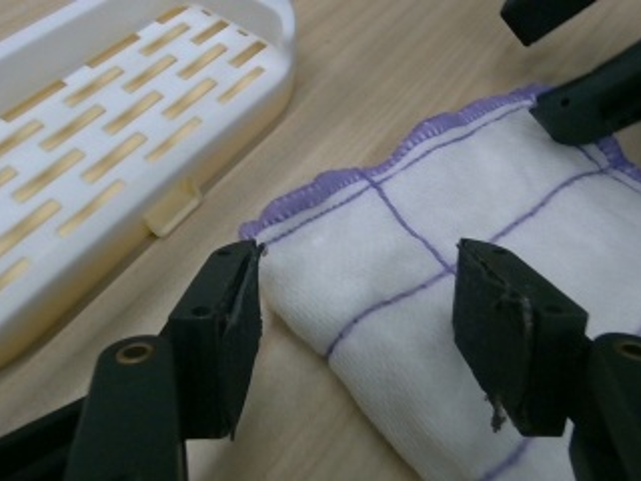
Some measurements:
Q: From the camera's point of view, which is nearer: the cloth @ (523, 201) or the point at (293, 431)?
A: The point at (293, 431).
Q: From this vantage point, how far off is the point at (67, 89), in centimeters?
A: 14 cm.
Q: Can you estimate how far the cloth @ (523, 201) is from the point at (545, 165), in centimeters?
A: 3 cm.
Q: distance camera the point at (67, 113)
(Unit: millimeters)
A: 135 mm.
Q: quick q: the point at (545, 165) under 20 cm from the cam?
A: Yep.
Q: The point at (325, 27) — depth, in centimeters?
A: 19 cm.
